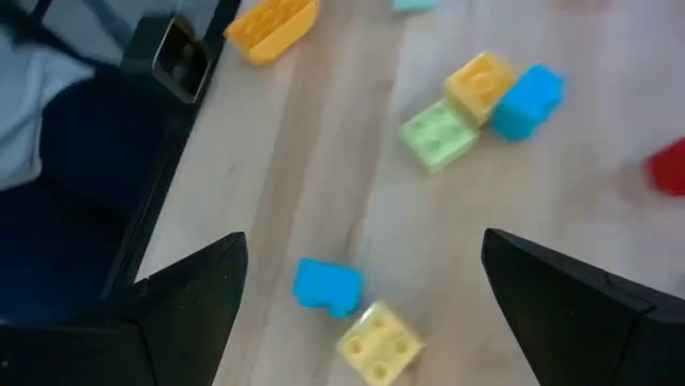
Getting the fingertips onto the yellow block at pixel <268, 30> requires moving 6 centimeters to the left, 8 centimeters up and 18 centimeters forward.
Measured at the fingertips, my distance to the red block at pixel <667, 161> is 18 centimeters.
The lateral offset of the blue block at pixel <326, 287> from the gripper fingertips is 2 centimeters to the left.
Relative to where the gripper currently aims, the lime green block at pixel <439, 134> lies 5 centimeters to the right and 2 centimeters up.
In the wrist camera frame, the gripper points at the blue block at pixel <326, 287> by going down.
